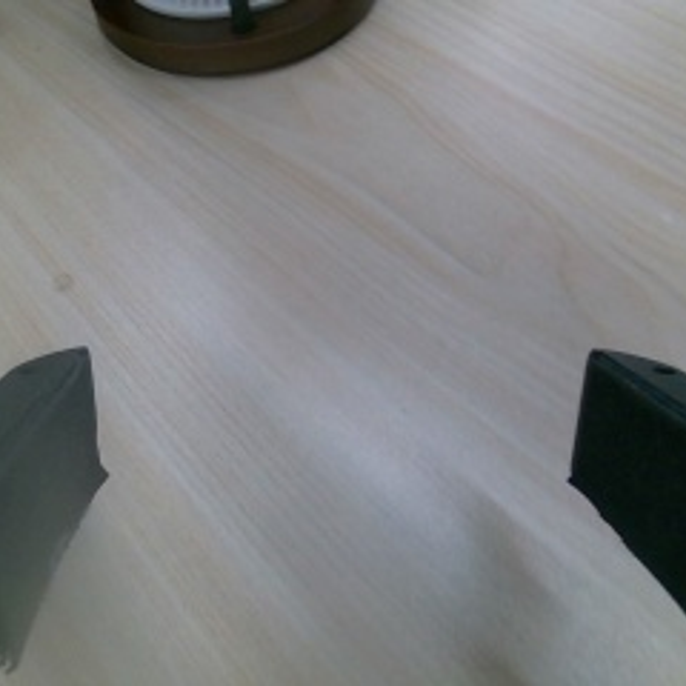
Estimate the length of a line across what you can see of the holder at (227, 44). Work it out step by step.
Physical size: about 8.1 cm
Edge pixels: (107, 38), (338, 38)
Size in pixels = 338 - 107 = 231 px
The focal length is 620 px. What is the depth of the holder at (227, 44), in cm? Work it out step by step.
Depth = focal length * physical size / size in pixels = 620 * 8.1 / 231 = 21.7 cm
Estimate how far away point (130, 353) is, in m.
0.157
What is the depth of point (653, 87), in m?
0.188
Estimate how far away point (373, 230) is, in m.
0.170
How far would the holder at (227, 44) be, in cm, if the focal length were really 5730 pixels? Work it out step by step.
Depth = focal length * physical size / size in pixels = 5730 * 8.1 / 231 = 200.9 cm
